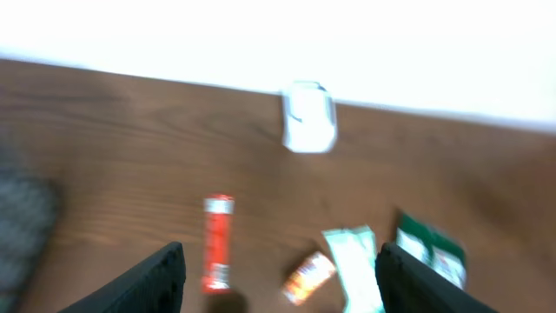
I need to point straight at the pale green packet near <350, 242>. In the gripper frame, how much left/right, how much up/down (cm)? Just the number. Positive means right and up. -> 12.0, -27.2
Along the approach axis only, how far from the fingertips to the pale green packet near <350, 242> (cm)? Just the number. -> 29.9
